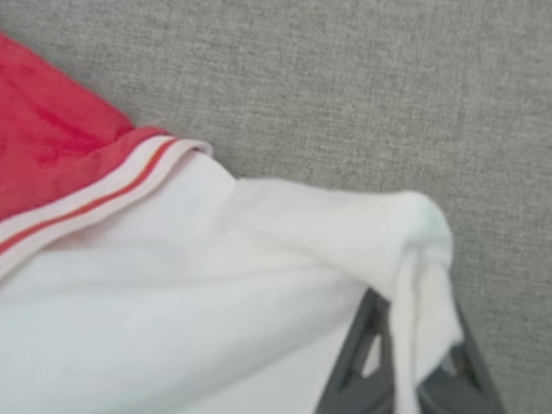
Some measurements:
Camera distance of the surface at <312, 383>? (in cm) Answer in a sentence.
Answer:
The surface at <312, 383> is at a depth of 12 cm.
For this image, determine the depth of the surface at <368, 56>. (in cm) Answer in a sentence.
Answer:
The surface at <368, 56> appears at a camera distance of 18 cm.
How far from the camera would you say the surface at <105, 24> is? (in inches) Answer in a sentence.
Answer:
Measured from the camera, the surface at <105, 24> is 8 in away.
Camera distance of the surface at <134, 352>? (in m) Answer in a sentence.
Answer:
The distance from the camera to the surface at <134, 352> is 0.12 m.
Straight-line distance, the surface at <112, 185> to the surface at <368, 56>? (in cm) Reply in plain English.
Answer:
Straight-line distance, the surface at <112, 185> to the surface at <368, 56>: 8 cm.
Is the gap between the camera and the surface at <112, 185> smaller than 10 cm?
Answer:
No
